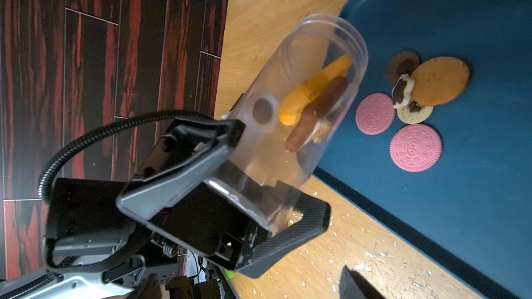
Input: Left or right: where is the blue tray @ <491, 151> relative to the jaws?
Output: Right.
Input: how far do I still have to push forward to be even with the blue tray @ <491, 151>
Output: 3.7 inches.
